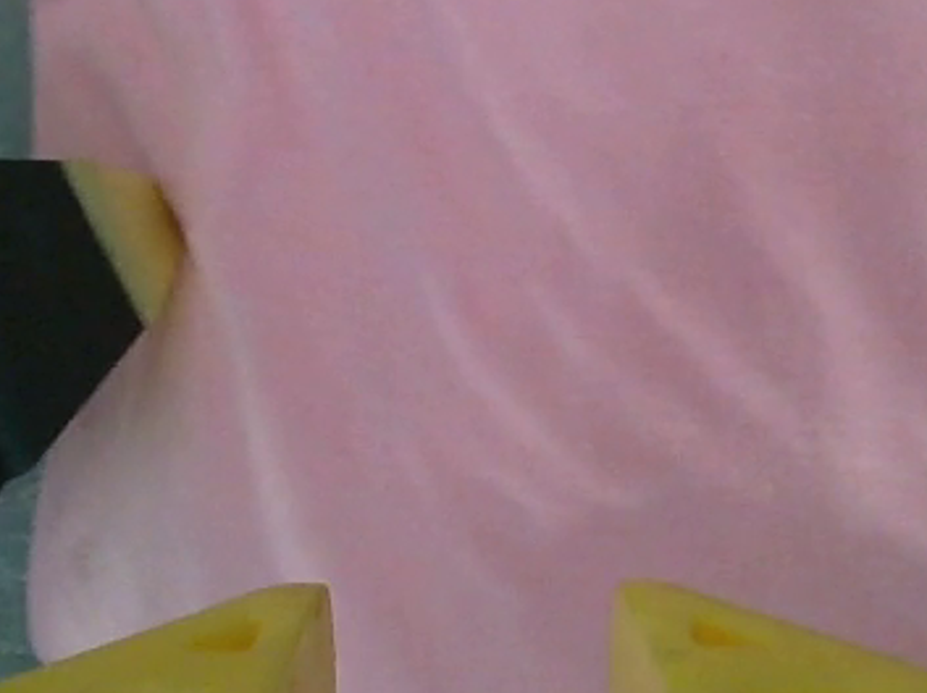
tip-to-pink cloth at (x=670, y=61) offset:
Right: 34 mm, up: 24 mm, forward: 103 mm.
